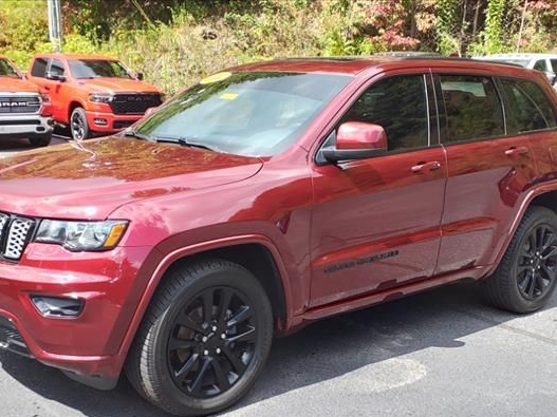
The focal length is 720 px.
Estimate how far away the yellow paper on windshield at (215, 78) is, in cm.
497.7
